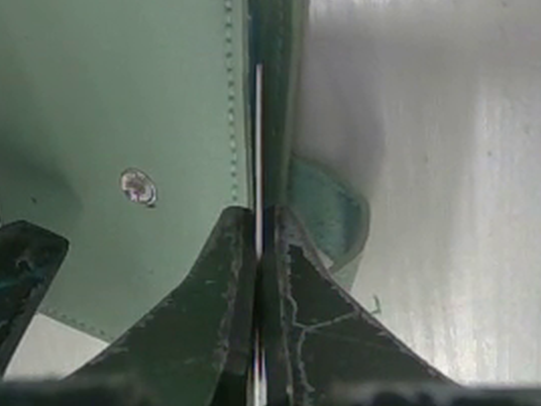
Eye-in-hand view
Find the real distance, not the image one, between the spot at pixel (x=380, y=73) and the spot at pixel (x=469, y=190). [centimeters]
roughly 2.9 cm

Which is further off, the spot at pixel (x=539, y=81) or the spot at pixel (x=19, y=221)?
the spot at pixel (x=19, y=221)

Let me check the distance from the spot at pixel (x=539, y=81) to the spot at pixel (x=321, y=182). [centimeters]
roughly 5.1 cm

